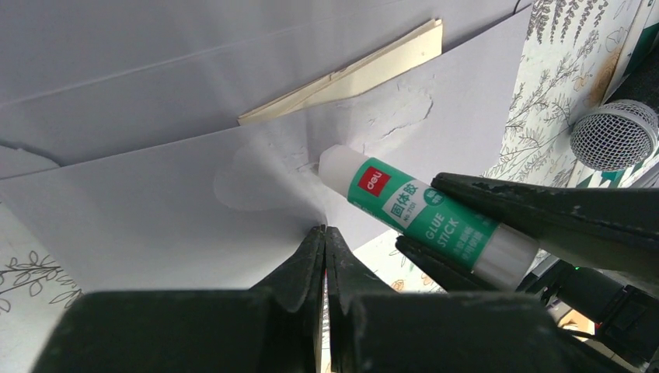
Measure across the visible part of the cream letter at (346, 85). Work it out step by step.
Physical size ≈ 1.2 cm
Opposite edges: (339, 70), (353, 97)
Size in pixels = sqrt((353 - 339)^2 + (97 - 70)^2) = 30 px
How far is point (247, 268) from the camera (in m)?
0.139
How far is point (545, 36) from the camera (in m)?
0.187
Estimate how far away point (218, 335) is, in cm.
3.1
